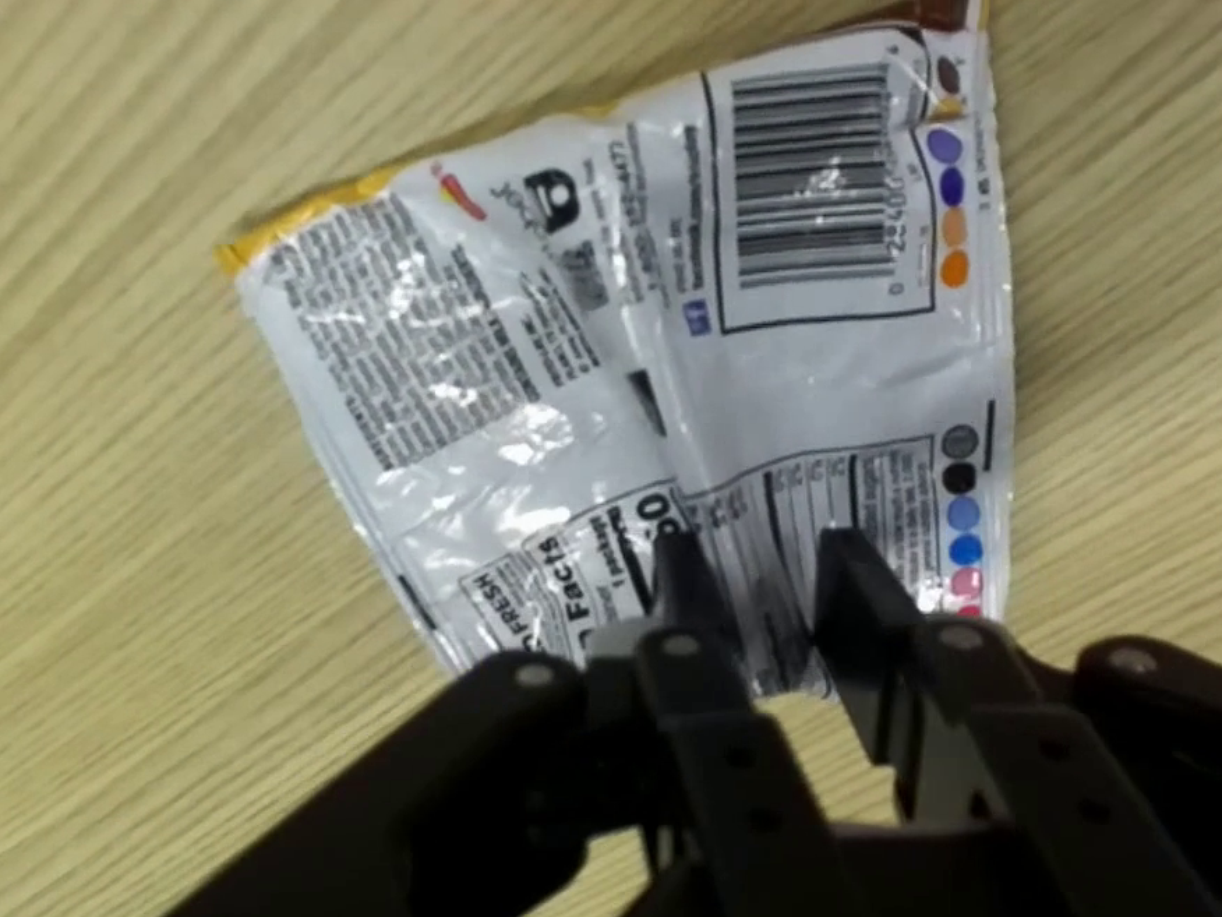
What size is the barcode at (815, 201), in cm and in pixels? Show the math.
Actual size ≈ 3.2 cm
Edge pixels: (805, 69), (822, 279)
Size in the image = √((822 - 805)² + (279 - 69)²) = 211 px
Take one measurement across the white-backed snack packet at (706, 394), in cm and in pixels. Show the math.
Actual size ≈ 11.9 cm
Edge pixels: (343, 502), (1004, 307)
Size in the image = √((1004 - 343)² + (502 - 307)²) = 689 px
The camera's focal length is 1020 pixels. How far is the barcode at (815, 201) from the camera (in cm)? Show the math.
Depth = focal length · actual size / size in the image = 1020 · 3.2 / 211 = 15.5 cm
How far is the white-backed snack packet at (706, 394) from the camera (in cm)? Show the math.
Depth = focal length · actual size / size in the image = 1020 · 11.9 / 689 = 17.6 cm
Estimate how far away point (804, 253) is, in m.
0.167
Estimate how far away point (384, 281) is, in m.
0.171
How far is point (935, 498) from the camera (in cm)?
18.2
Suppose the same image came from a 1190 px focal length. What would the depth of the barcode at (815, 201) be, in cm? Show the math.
Depth = focal length · actual size / size in the image = 1190 · 3.2 / 211 = 18.0 cm
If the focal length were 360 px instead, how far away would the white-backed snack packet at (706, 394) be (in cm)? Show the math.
Depth = focal length · actual size / size in the image = 360 · 11.9 / 689 = 6.2 cm
